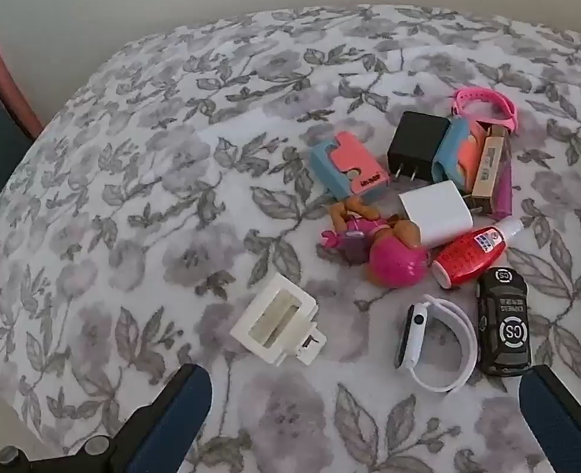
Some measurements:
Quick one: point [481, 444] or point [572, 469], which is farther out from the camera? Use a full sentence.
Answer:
Comparing point [481, 444] and point [572, 469], the more distant object is point [481, 444].
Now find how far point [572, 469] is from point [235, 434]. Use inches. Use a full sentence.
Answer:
The actual distance between point [235, 434] and point [572, 469] is close to 8.2 inches.
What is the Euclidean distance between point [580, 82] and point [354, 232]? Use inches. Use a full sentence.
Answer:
Point [580, 82] and point [354, 232] are 13.7 inches apart.
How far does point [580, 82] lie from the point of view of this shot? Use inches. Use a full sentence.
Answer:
The camera is separated from point [580, 82] by 11.9 inches.
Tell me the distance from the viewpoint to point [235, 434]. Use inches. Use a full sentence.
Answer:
The z-distance from the camera to point [235, 434] is 8.6 inches.
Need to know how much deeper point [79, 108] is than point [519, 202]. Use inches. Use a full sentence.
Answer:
The distance from the camera to point [79, 108] exceeds that to point [519, 202] by 13.7 inches.
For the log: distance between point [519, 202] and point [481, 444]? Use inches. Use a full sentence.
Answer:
Point [519, 202] and point [481, 444] sit about 7.4 inches from each other.
